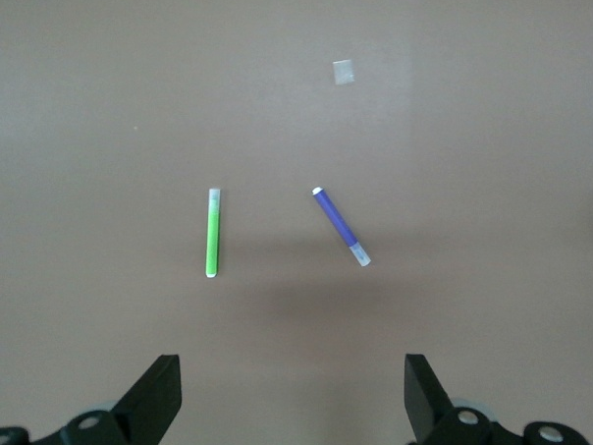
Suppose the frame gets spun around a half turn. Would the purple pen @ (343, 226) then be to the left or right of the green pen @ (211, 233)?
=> Left.
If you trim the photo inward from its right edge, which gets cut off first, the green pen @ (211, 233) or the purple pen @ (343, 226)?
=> The purple pen.
